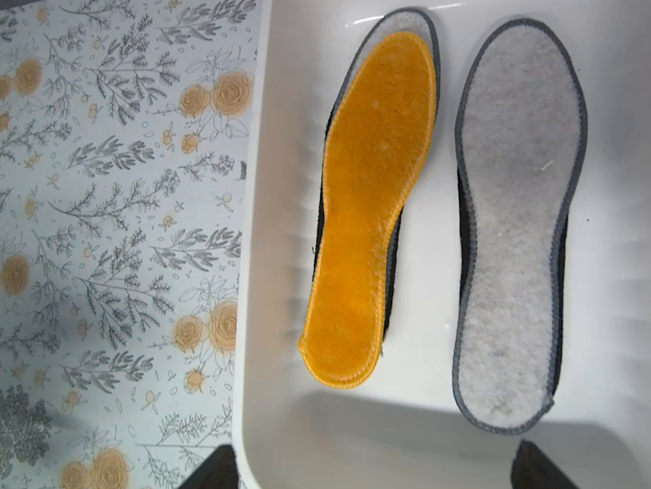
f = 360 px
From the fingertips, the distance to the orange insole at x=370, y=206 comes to 17.0cm.
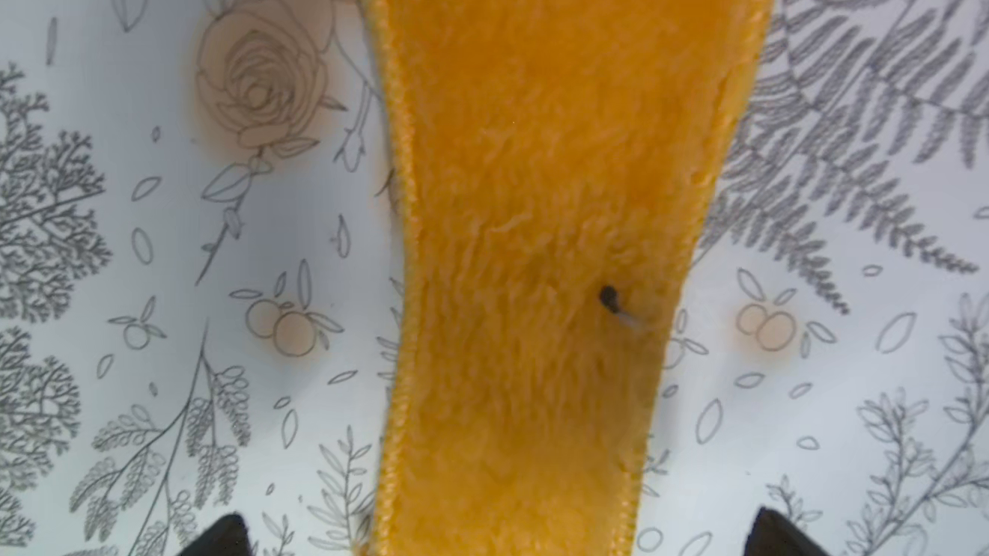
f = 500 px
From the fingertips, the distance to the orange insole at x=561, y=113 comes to 7.8cm.
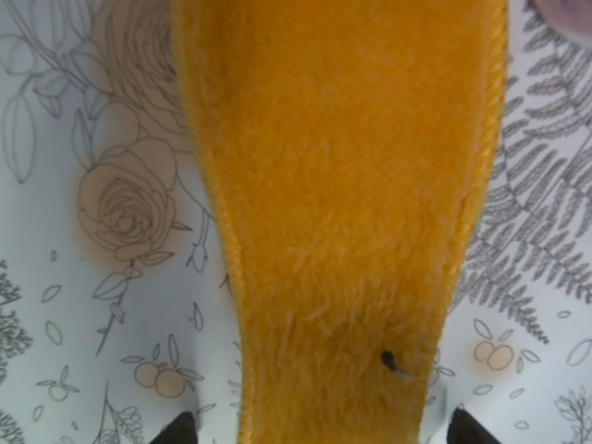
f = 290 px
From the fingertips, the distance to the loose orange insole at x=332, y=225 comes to 6.2cm.
